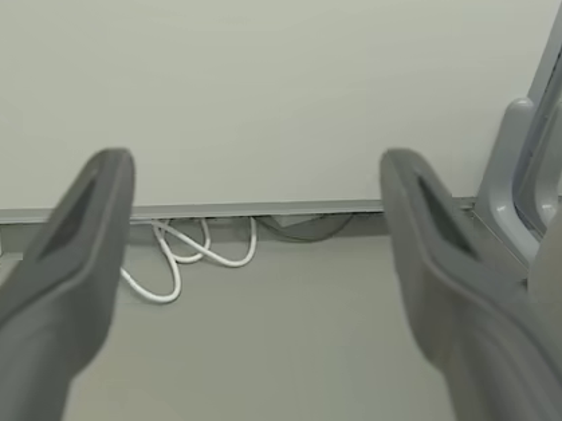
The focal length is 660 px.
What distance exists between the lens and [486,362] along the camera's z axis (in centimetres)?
7.1

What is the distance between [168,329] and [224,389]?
105mm

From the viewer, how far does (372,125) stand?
2.738 ft

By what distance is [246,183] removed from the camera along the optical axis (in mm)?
845

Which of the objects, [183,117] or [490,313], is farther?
[183,117]

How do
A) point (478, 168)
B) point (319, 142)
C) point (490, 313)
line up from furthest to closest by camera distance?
point (478, 168)
point (319, 142)
point (490, 313)

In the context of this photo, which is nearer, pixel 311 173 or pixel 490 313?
pixel 490 313

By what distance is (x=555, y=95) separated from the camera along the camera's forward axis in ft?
2.90

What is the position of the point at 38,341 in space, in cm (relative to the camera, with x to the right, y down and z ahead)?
(-2.7, 1.4, 7.4)

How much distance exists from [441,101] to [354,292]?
0.28m

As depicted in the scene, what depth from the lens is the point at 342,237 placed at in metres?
0.97

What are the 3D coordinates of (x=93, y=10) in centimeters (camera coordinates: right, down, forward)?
(-19.8, -21.1, 66.3)

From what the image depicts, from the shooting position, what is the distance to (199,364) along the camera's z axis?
2.451ft

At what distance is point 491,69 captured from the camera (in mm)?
825

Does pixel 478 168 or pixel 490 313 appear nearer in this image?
pixel 490 313

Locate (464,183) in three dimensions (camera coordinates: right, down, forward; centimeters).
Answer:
(26.3, -4.0, 93.6)

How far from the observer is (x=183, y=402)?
0.70 meters

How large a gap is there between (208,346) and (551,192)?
1.828 feet

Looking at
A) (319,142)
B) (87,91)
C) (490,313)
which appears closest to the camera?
(490,313)

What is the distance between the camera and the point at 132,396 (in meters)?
0.70

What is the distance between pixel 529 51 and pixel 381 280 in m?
0.36

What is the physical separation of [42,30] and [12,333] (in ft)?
2.17

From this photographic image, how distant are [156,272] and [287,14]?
36.9cm
